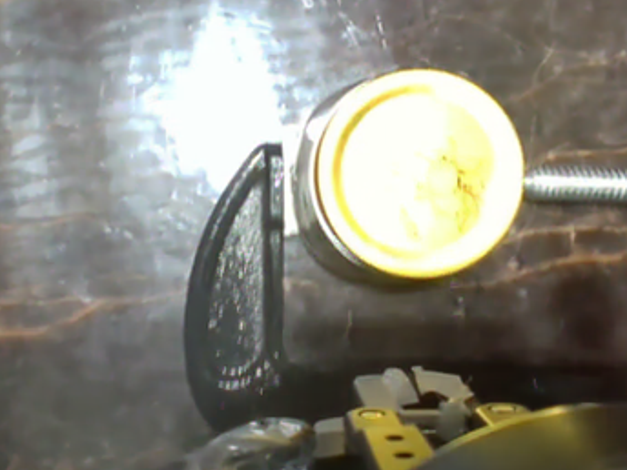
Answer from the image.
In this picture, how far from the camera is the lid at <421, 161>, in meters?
0.278 m
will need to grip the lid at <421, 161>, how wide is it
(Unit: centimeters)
6.9 cm
